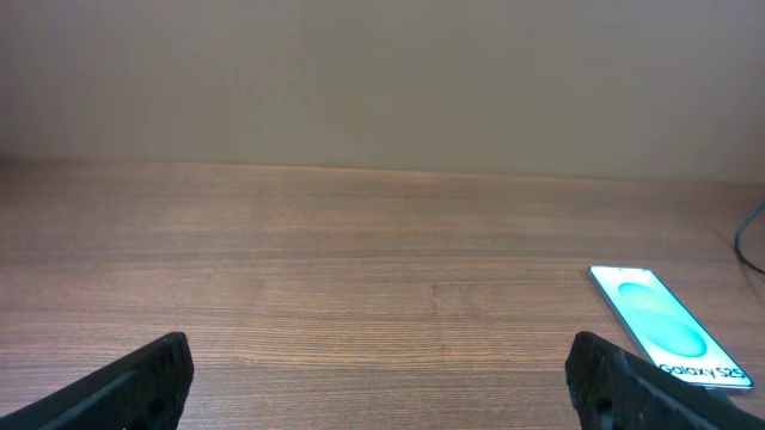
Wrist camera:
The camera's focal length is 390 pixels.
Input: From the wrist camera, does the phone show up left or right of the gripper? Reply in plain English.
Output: From what I can see, right.
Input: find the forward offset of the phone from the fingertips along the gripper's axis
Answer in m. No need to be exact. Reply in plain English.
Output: 0.17 meters along the approach axis.
